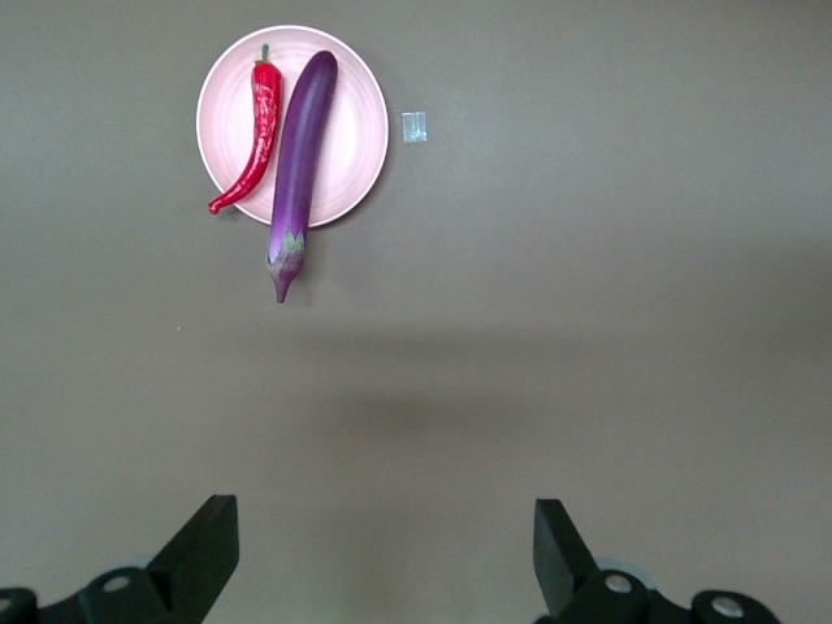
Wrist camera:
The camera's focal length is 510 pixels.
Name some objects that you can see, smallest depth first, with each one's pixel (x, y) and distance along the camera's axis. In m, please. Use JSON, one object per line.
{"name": "purple eggplant", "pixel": [304, 122], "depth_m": 0.491}
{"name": "red chili pepper", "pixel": [265, 78], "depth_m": 0.500}
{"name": "pink plate", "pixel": [354, 146], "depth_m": 0.526}
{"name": "clear tape piece", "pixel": [414, 124], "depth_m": 0.526}

